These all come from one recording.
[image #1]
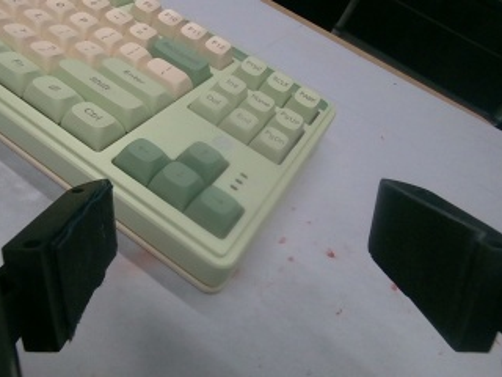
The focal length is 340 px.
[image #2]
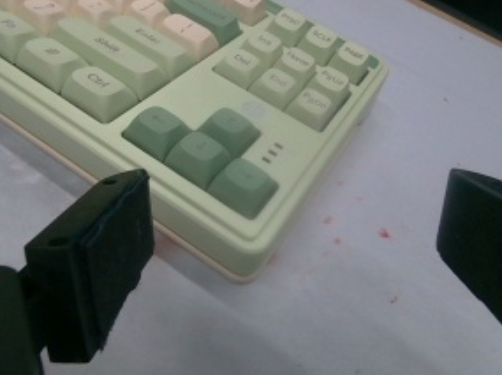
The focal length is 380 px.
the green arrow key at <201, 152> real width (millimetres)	17
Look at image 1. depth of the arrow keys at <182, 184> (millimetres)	138
